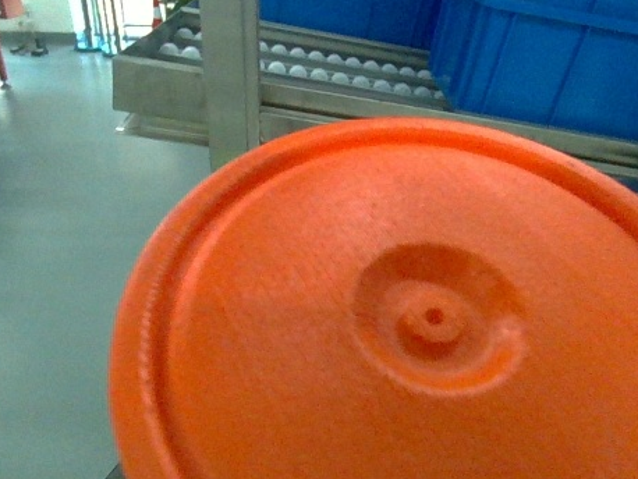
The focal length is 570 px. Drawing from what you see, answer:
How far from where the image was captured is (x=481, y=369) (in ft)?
0.239

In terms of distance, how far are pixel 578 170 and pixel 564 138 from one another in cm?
76.5

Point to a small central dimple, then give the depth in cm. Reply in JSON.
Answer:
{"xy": [436, 361], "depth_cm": 7.4}

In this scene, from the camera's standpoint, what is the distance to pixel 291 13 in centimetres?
117.9

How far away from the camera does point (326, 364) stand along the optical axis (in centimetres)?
7.2

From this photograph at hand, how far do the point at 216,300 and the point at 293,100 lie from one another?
0.708 metres

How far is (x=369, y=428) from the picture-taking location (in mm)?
68

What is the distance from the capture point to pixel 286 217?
8.4cm

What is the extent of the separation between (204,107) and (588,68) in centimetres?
52.6

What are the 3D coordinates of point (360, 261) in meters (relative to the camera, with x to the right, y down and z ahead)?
(0.006, 0.003, 0.079)

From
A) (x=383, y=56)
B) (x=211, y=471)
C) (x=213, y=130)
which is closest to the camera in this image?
(x=211, y=471)

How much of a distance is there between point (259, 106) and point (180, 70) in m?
0.111

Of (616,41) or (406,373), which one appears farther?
(616,41)

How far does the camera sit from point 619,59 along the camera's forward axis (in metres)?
0.774

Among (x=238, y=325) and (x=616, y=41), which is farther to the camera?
(x=616, y=41)

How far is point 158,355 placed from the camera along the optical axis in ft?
0.237

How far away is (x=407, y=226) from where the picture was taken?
82 mm

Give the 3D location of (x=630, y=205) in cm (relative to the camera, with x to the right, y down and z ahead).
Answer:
(4.6, -0.5, 8.5)
